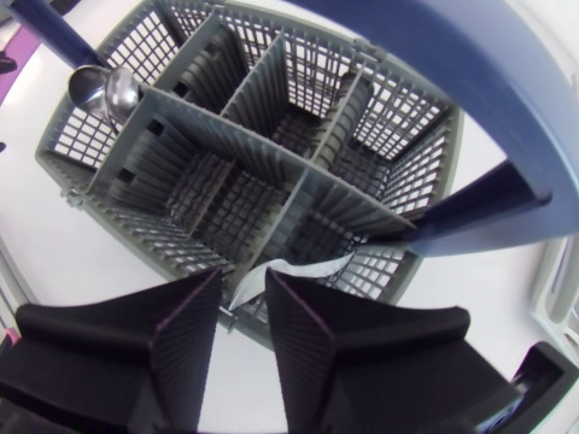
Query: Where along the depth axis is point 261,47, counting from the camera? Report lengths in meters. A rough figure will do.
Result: 0.16 meters
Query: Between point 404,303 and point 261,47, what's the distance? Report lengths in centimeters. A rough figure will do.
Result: 23 centimeters
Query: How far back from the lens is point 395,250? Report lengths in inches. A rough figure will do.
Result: 5 inches
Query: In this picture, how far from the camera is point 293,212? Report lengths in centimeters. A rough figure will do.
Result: 13 centimeters
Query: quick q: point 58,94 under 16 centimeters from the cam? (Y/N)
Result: N
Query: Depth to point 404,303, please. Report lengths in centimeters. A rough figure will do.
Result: 22 centimeters
